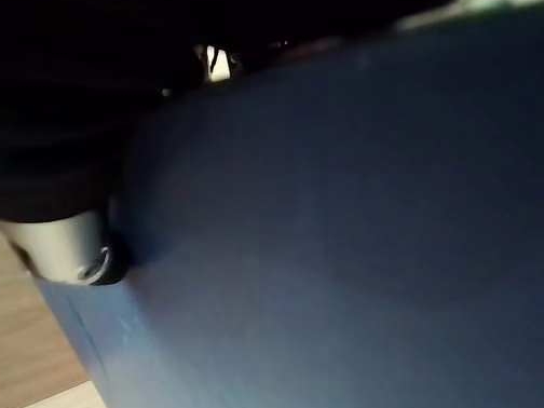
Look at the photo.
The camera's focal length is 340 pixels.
Estimate the camera's range to the spot at pixel column 267, row 312. No need to be exact.
Answer:
The spot at pixel column 267, row 312 appears at a camera distance of 71 millimeters.
depth of the spot at pixel column 211, row 157
No need to be exact.
Answer:
The z-distance from the camera to the spot at pixel column 211, row 157 is 65 millimeters.
What's the as-the-crow-flies distance from the spot at pixel column 471, row 376 to the spot at pixel column 267, row 312? No need to be exact.
Answer:
The direct distance between the spot at pixel column 471, row 376 and the spot at pixel column 267, row 312 works out to 36 millimeters.
Nearer to camera: the spot at pixel column 93, row 249, or the spot at pixel column 2, row 172?
Answer:
Of the spot at pixel column 93, row 249 and the spot at pixel column 2, row 172, the lower depth value goes to the spot at pixel column 2, row 172.
Compute the depth of the spot at pixel column 296, row 347 in camera coordinates. No need to be exact.
Answer:
The camera depth at the spot at pixel column 296, row 347 is 69 millimeters.
Is it the case that the spot at pixel column 471, row 376 lies farther from the camera than the spot at pixel column 127, row 220? Write 1 for yes and 0 for no.
Answer:
0
